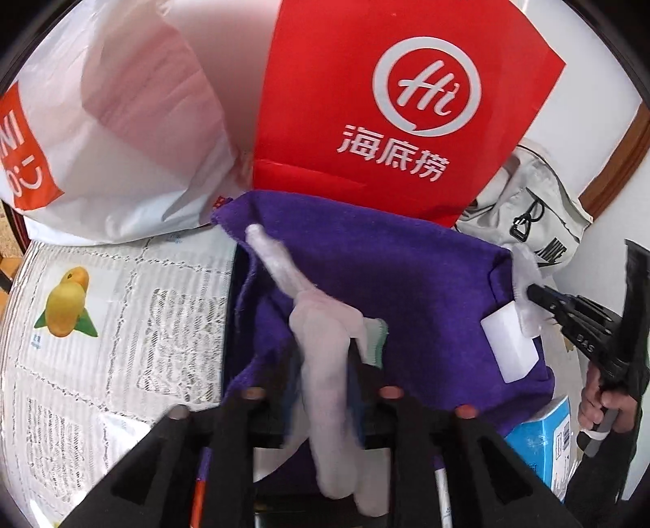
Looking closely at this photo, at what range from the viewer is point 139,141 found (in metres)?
0.09

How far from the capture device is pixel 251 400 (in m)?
0.07

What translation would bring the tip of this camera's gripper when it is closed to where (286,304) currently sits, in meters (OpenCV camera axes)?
(-0.024, -0.019, 0.045)

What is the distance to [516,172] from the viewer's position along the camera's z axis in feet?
0.67

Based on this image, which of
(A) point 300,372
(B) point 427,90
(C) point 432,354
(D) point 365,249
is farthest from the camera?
(D) point 365,249

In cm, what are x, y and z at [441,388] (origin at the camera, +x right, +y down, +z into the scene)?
(10.2, 9.0, 18.1)

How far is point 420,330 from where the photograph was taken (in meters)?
0.20

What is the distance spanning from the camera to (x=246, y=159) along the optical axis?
20.5cm

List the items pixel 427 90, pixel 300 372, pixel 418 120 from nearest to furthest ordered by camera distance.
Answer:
pixel 300 372, pixel 427 90, pixel 418 120

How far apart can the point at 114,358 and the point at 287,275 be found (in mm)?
140

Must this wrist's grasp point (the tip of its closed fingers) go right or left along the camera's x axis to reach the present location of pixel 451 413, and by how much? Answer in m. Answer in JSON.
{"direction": "right", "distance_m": 0.047}

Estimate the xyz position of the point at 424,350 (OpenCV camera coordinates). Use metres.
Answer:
(0.088, 0.059, 0.194)

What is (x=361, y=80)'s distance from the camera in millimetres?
126

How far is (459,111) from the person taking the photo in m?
0.14

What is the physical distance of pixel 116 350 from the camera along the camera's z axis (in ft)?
0.42

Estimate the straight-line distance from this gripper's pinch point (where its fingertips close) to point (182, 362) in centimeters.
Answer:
9.5

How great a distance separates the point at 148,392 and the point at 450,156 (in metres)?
0.29

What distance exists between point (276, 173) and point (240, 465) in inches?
8.11

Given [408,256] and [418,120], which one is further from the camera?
[408,256]

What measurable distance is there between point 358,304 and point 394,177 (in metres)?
0.11

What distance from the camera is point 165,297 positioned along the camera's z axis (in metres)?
0.16

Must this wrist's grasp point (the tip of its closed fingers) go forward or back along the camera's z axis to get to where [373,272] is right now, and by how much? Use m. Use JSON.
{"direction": "forward", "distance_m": 0.087}

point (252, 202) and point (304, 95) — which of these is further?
point (252, 202)

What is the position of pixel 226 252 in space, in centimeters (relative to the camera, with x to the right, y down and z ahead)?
(-7.8, -2.4, 19.3)

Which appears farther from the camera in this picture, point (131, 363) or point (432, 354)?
point (432, 354)

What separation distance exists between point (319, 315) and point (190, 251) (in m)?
0.13

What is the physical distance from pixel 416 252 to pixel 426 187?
0.221ft
